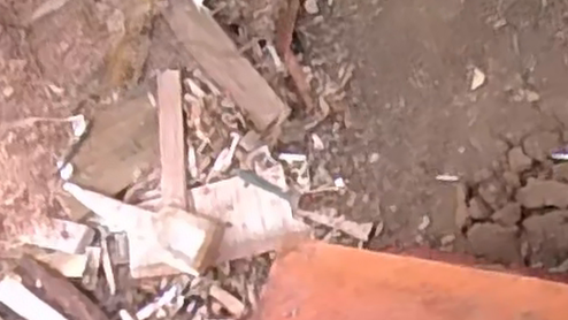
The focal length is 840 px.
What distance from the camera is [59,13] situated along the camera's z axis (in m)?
0.867

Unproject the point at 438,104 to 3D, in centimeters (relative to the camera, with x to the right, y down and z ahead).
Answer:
(14.1, -5.1, 77.1)

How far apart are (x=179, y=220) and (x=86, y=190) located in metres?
0.105

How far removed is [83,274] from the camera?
32.02 inches

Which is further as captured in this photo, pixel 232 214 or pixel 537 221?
pixel 232 214

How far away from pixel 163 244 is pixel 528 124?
0.345 metres

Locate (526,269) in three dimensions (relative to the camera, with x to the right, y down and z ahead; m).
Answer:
(0.200, 0.091, 0.697)

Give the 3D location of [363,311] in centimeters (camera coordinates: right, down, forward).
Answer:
(5.3, 10.0, 55.8)

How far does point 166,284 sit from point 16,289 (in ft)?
0.481

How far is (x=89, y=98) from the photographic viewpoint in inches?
33.60

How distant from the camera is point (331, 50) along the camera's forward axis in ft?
2.777

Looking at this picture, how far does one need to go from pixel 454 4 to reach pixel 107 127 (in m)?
0.361

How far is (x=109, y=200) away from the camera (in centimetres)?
80.9

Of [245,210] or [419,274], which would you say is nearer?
[419,274]

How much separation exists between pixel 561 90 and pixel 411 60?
0.142 meters

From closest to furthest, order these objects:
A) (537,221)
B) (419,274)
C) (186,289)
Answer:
(419,274)
(537,221)
(186,289)

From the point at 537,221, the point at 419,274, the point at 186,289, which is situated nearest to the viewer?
the point at 419,274

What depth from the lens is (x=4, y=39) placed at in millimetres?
849

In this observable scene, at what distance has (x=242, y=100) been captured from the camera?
2.723ft

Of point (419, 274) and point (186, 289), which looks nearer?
point (419, 274)

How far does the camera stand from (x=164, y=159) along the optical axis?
824 mm

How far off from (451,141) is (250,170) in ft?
0.630

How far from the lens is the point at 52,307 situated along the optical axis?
2.645 ft
